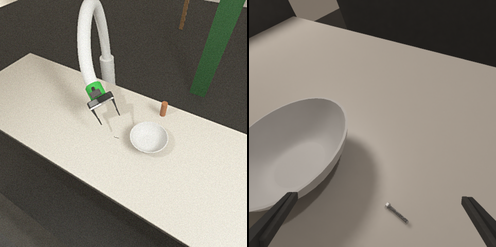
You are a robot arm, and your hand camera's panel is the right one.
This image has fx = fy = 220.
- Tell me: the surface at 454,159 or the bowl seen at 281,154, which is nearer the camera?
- the surface at 454,159
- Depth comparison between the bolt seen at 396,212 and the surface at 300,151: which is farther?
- The surface at 300,151.
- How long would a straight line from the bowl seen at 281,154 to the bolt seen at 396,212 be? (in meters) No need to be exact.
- I'd say 0.18 m.
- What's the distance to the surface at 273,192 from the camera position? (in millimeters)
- Maybe 246 mm.
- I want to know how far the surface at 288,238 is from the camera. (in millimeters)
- Somewhere near 206 mm.
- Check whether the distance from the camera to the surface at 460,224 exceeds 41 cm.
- No.
